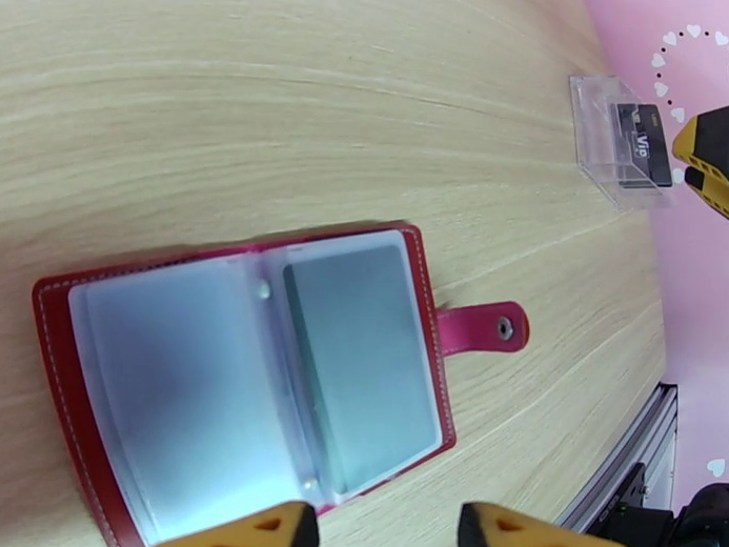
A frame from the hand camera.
Q: Someone directly in front of the camera, looking back at it, wants to face the dark credit card at (x=641, y=121). Should they turn left or right?
A: Left.
Q: Which way should the card holder at (x=238, y=381) slide to reach the nearer side edge of the photo, left or right?
A: Left.
